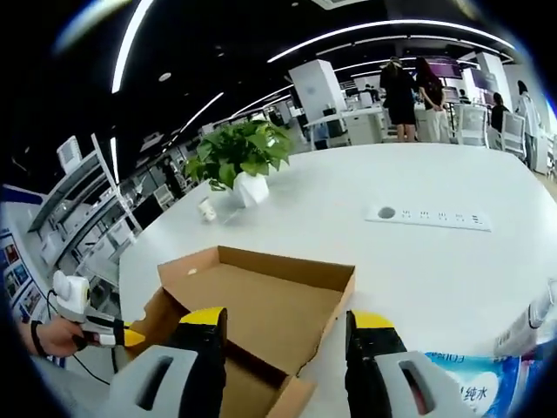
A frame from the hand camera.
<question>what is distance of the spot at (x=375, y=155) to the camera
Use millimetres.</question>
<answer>Somewhere near 647 millimetres.</answer>
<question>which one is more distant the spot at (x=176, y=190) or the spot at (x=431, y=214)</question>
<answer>My answer is the spot at (x=176, y=190).</answer>
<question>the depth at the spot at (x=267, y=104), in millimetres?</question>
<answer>Estimated at 5110 millimetres.</answer>
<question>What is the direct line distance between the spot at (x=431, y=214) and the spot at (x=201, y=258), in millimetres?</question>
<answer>I get 491 millimetres.</answer>
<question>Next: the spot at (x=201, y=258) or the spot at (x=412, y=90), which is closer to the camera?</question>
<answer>The spot at (x=201, y=258) is closer to the camera.</answer>
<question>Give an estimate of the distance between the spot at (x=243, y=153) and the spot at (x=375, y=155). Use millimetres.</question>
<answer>513 millimetres or so.</answer>
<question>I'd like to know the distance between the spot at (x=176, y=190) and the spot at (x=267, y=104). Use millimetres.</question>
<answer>They're about 3970 millimetres apart.</answer>
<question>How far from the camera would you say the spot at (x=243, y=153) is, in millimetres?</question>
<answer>Roughly 521 millimetres from the viewpoint.</answer>
